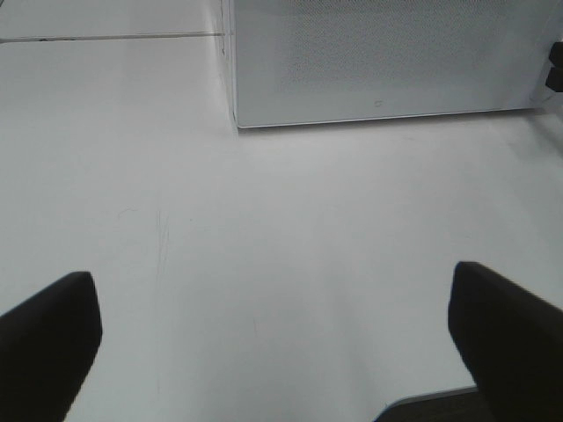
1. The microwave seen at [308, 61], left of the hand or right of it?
right
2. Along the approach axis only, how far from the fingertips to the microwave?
approx. 37.8 centimeters
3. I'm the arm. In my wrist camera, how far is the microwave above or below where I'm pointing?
up by 3.8 centimeters
